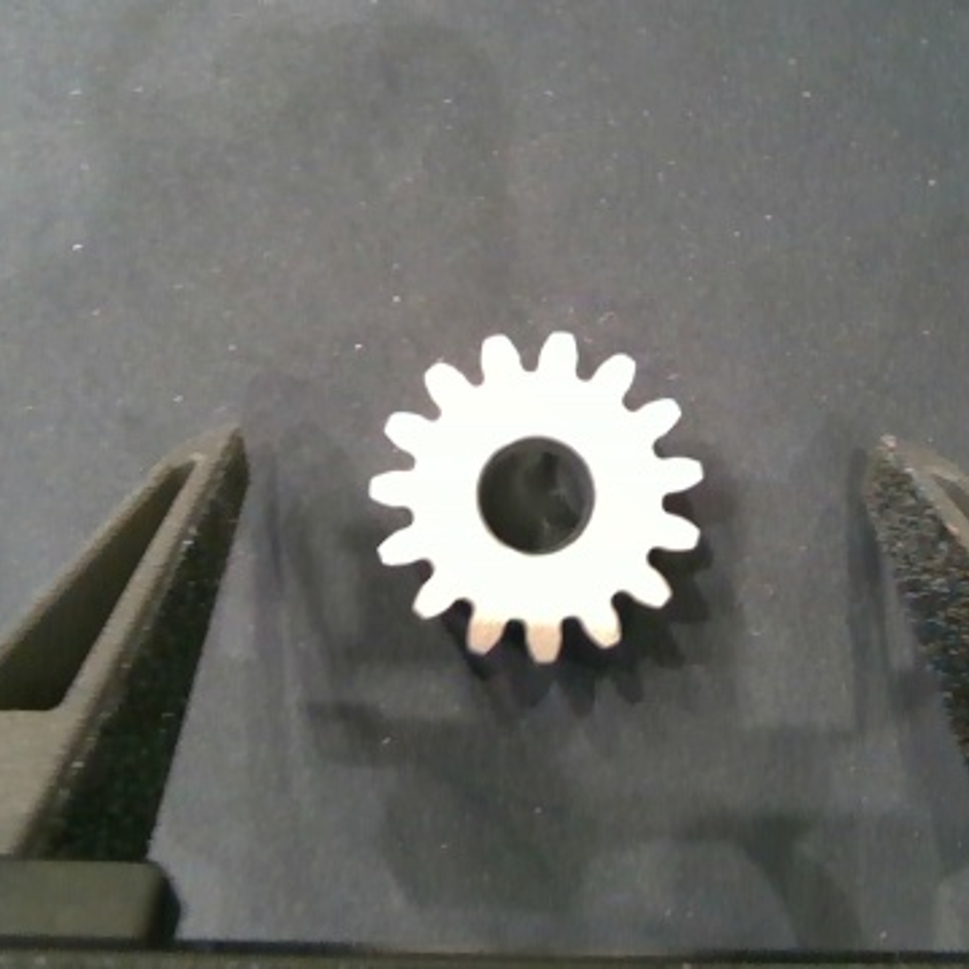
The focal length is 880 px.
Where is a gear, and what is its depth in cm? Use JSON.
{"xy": [534, 485], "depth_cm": 13.7}
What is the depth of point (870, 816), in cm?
13.4
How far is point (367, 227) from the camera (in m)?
0.14
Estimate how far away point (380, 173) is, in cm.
14.0
